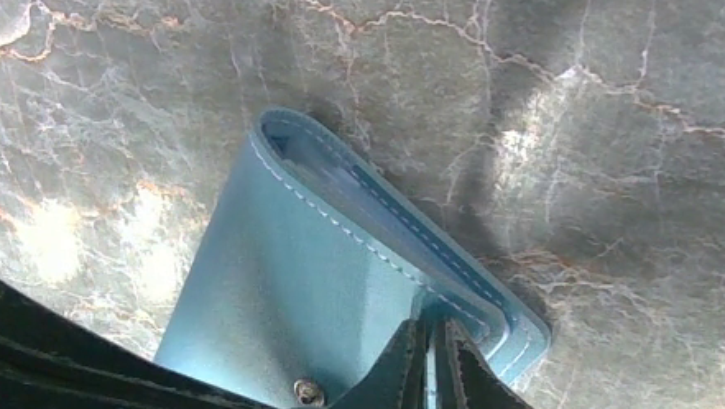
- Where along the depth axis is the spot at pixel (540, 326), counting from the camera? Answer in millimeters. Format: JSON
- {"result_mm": 148}
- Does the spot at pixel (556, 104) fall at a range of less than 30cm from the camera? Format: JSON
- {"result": true}
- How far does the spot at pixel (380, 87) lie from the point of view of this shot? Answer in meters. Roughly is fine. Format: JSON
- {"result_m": 0.15}
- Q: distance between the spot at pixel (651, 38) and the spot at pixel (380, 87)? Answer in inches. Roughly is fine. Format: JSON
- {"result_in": 2}
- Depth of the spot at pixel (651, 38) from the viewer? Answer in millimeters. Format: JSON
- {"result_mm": 115}
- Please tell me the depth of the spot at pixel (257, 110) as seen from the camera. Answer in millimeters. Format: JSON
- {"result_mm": 174}
